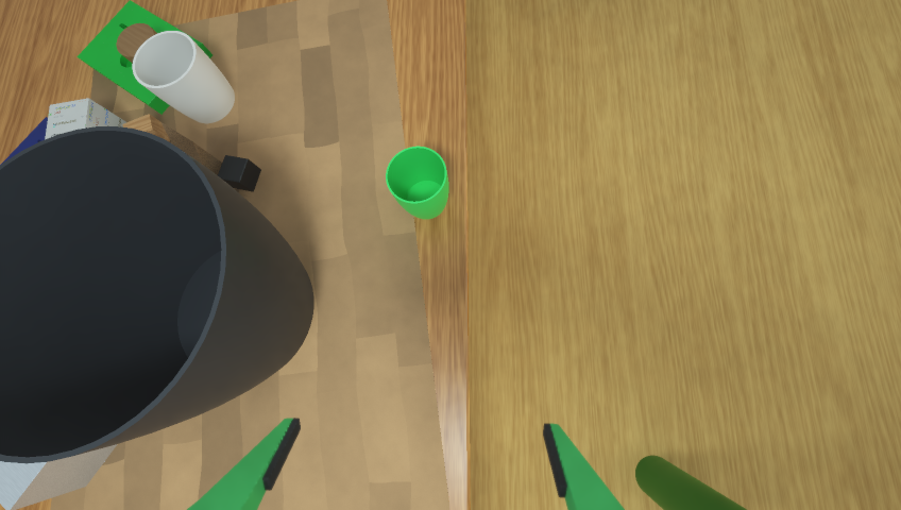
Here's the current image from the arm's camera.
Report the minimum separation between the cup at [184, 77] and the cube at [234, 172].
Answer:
7.4cm
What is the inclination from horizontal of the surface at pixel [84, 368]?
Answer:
82 deg
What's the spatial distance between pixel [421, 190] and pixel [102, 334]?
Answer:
35.3cm
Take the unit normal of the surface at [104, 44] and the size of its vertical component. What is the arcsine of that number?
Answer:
90 deg
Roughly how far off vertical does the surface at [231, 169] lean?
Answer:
90 deg
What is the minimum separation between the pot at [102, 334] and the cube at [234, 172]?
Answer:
5.4cm
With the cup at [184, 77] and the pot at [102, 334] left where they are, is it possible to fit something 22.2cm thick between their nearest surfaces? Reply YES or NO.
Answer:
NO
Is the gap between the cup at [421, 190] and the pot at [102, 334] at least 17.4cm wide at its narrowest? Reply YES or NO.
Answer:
NO
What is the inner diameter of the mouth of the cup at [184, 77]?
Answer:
7.2cm
